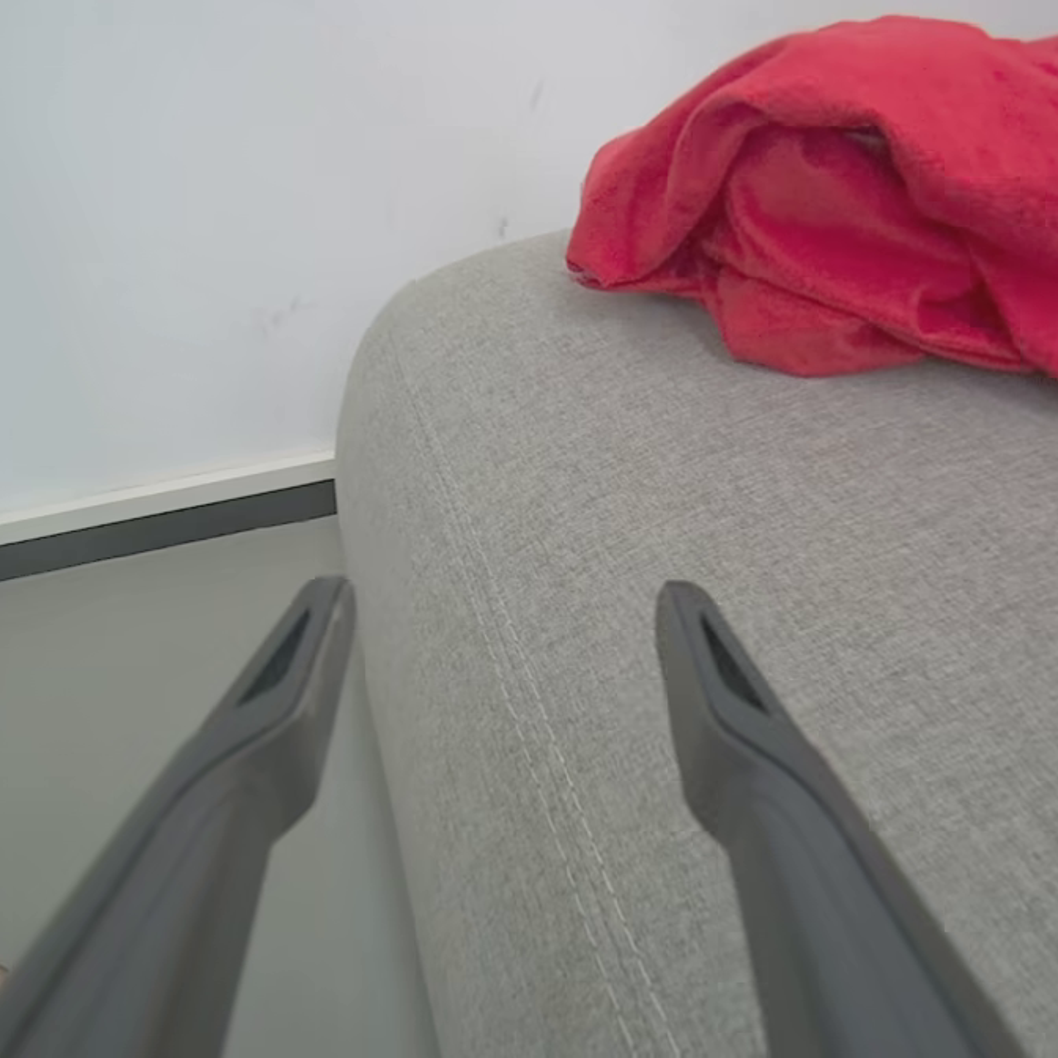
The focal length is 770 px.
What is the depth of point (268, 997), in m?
0.450
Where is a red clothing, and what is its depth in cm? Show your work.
Pixel: (918, 189)
Edges: (971, 362), (1015, 40)
Apparent span = sqrt((1015 - 971)^2 + (362 - 40)^2) = 325 px
Real span: about 8.3 cm
Depth = focal length * real span / apparent span = 770 * 8.3 / 325 = 19.7 cm
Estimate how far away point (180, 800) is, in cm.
7.3
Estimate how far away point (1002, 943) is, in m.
0.135
